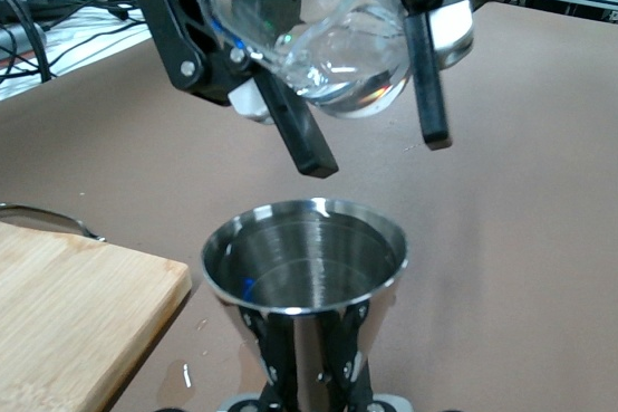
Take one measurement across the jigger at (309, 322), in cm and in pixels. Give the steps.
True span ≈ 3.6 cm
Edges: (254, 353), (400, 274)
Span in pixels = sqrt((400 - 254)^2 + (353 - 274)^2) = 166 px
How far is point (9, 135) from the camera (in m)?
0.371
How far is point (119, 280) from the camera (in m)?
0.237
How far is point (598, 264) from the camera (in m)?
0.319
